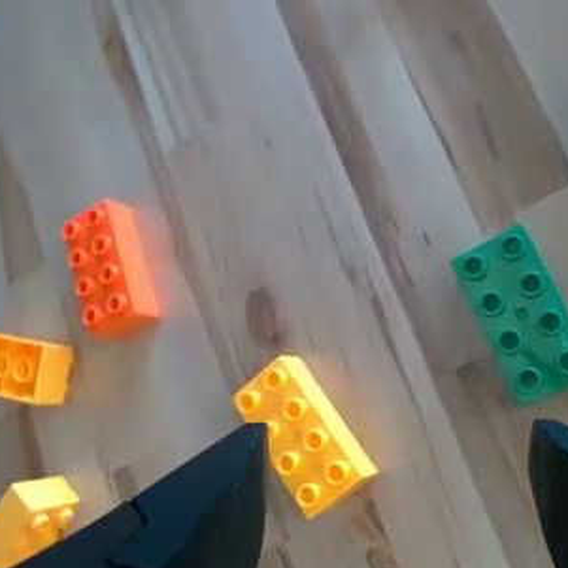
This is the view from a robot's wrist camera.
(1) In a left-to-right mirrored copy of this picture, which half holds the yellow block near [23, 527]: right or left?
Solution: right
(2) Is it untrue that the yellow-orange block near [325, 468] is not right of the yellow block near [23, 527]?
Solution: yes
(3) Suppose the orange block near [106, 257] is pushed on its left side, camera view. Does it slide toward the yellow-orange block near [325, 468]?
Solution: yes
